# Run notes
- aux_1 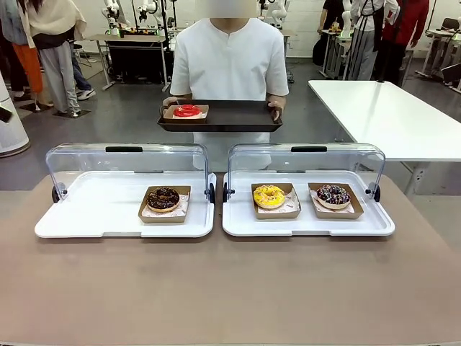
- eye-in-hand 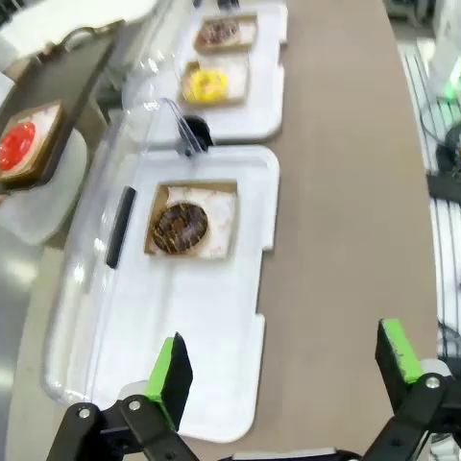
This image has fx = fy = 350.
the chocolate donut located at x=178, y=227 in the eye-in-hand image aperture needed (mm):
93
